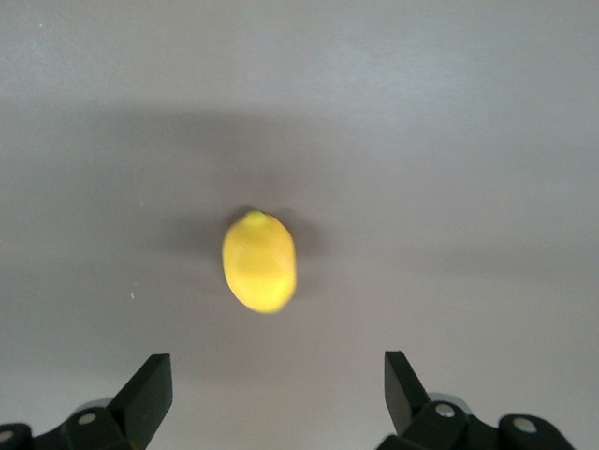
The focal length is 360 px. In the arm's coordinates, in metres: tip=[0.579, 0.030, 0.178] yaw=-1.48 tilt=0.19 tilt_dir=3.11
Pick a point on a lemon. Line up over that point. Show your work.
Lemon: at (258, 248)
Spot straight below the gripper: (290, 244)
Gap right in the picture ≈ -0.025 m
Gap up in the picture ≈ 0.003 m
Picture right, in the arm's axes = (cos(yaw), sin(yaw)) = (cos(-1.48), sin(-1.48)) = (0.091, -0.996)
Picture up, in the arm's axes = (-sin(yaw), cos(yaw)) = (0.996, 0.091)
Move = gap right * picture right + gap up * picture up = -0.025 * (0.091, -0.996) + 0.003 * (0.996, 0.091) = (0.001, 0.025) m
New position = tip + move = (0.579, 0.030) + (0.001, 0.025) = (0.580, 0.055) m
Distance to move = sqrt(0.001^2 + 0.025^2) = 0.025 m
Lined up to begin with (within 0.02 m)? 0.025 >= 0.02, so no
